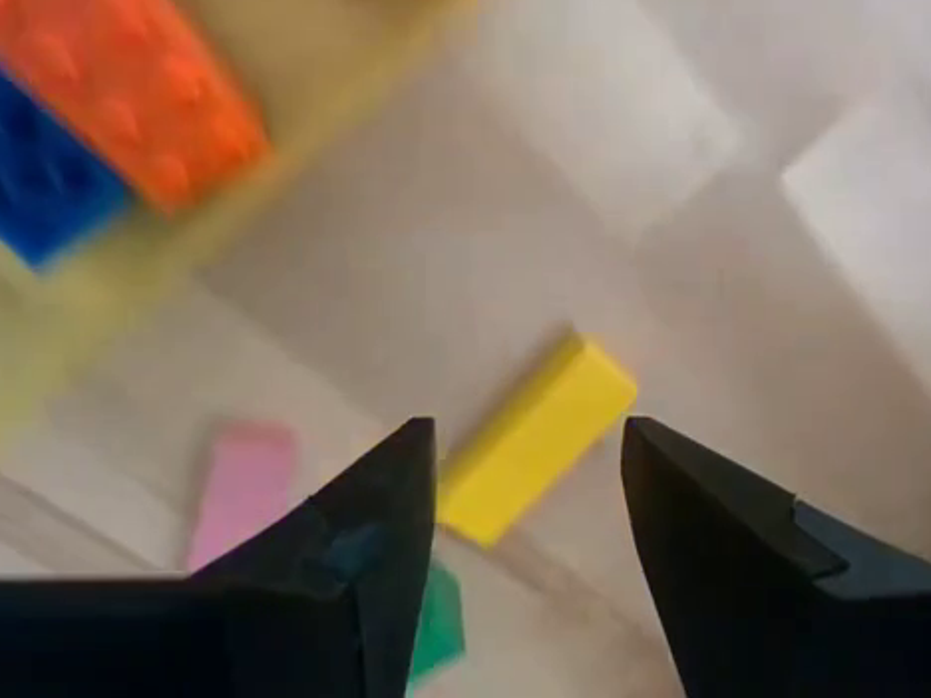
Which side edge of the frame is the orange brick seen at (94,42) farthest from: right or left? Format: JSON

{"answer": "right"}

If I put my fingers on the right side of the orange brick seen at (94,42), from the camera's view, are they between the orange brick seen at (94,42) and the green block seen at (440,635)? Format: JSON

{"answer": "yes"}

When rendering a z-buffer whose values increase with distance from the camera, which has the larger value, the green block seen at (440,635) or the orange brick seen at (94,42)? Format: JSON

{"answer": "the green block"}

For the orange brick seen at (94,42) and the green block seen at (440,635) to be equally far from the camera by moving only the green block seen at (440,635), should the green block seen at (440,635) go away from the camera or toward the camera? Format: JSON

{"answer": "toward the camera"}

